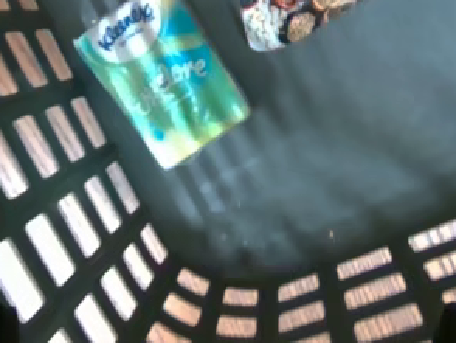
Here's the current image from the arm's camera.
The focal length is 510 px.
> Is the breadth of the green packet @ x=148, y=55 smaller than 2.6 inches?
yes
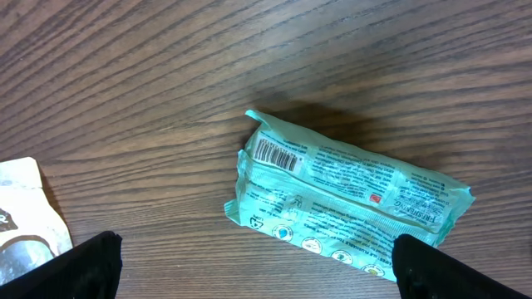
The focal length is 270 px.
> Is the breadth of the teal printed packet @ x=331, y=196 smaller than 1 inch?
no
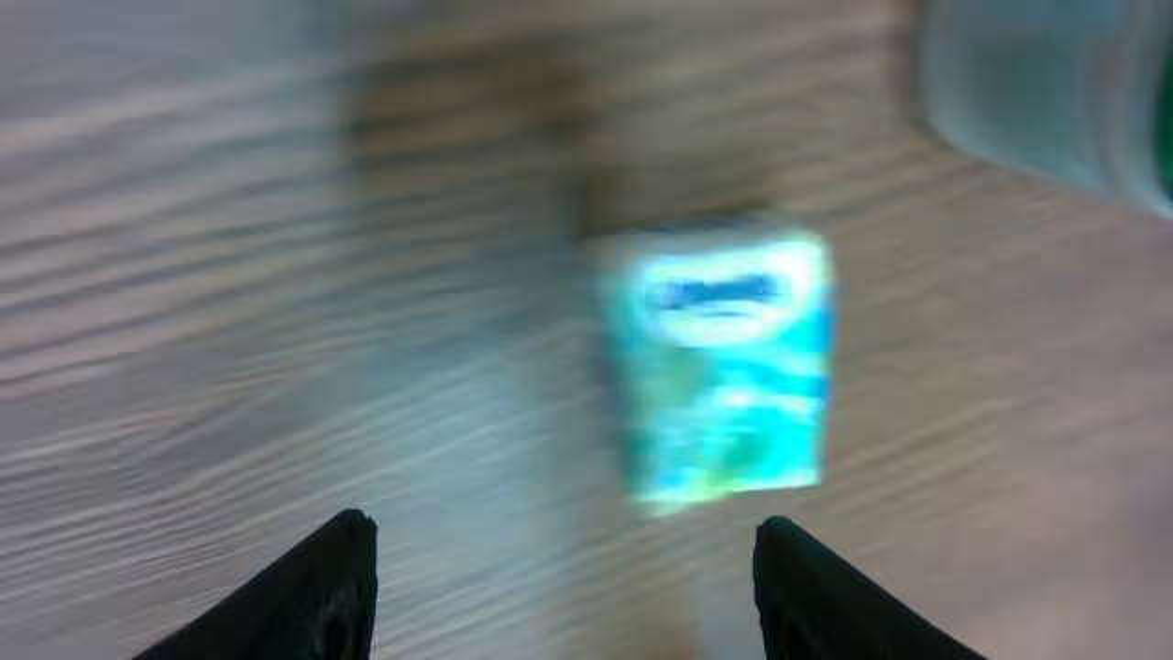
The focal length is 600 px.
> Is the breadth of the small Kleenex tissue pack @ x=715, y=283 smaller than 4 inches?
yes
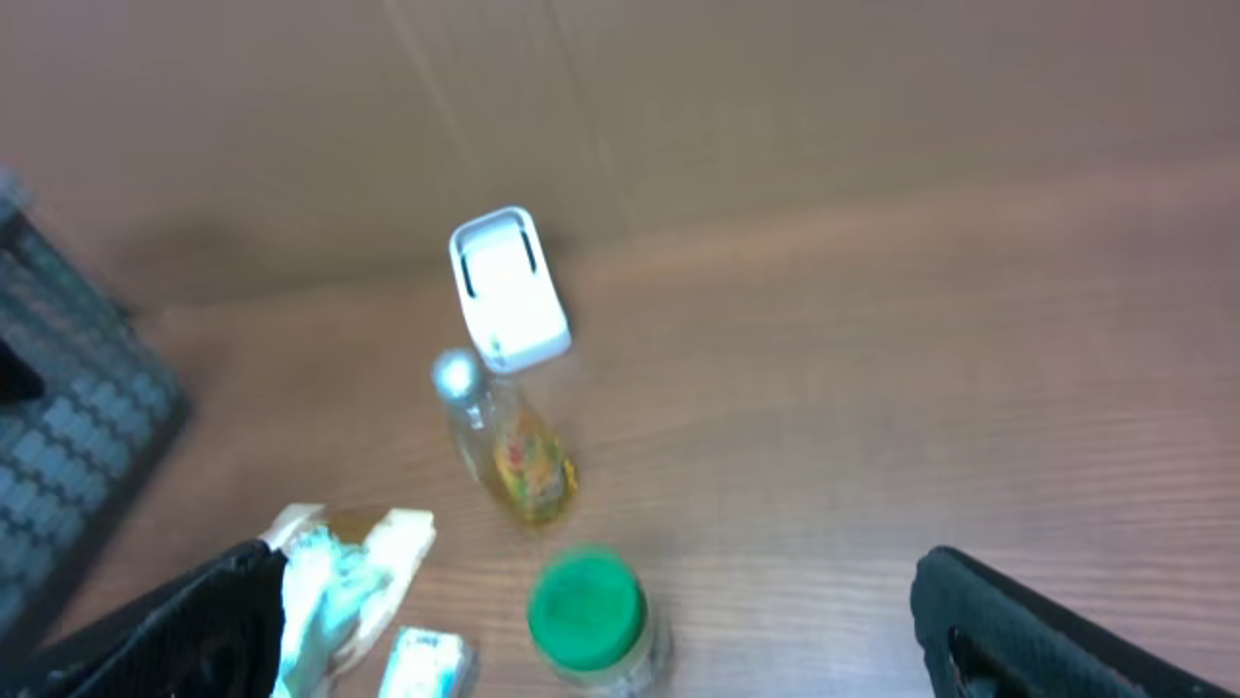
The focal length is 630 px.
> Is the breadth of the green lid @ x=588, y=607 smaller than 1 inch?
no
